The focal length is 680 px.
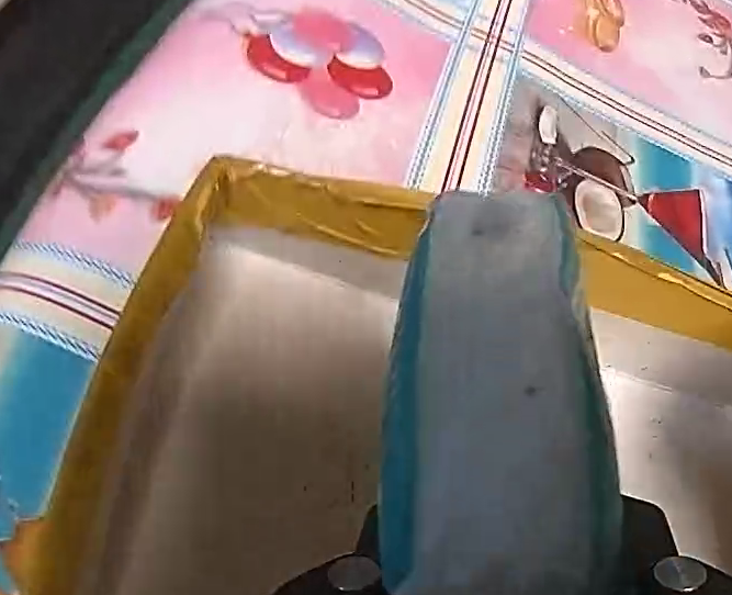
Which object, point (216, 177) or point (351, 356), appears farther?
point (351, 356)

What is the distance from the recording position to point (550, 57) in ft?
0.756

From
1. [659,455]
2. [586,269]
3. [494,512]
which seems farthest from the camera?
[659,455]

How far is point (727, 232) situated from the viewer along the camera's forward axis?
215mm

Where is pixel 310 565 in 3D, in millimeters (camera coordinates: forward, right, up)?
(134, -13, -55)

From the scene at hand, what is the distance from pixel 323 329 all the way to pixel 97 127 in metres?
0.085

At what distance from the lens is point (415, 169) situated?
190 mm

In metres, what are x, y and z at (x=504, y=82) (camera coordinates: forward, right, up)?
(0.218, 0.045, 0.073)

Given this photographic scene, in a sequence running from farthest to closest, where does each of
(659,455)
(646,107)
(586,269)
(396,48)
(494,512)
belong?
(646,107)
(396,48)
(659,455)
(586,269)
(494,512)

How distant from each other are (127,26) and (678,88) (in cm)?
21.2

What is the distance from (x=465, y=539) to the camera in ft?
0.206

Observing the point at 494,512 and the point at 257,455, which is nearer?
the point at 494,512

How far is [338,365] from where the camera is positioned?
0.509 ft

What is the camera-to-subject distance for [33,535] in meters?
0.121

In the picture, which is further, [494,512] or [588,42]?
[588,42]

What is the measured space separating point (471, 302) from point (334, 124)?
0.123 meters

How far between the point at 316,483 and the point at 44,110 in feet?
0.412

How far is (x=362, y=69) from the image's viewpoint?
0.201 metres

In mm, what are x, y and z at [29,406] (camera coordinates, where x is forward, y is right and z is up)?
(134, -75, -23)

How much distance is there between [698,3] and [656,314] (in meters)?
0.235

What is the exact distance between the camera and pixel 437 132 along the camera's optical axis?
0.652 feet

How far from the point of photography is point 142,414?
0.438 ft

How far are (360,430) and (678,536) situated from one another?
8.8 cm
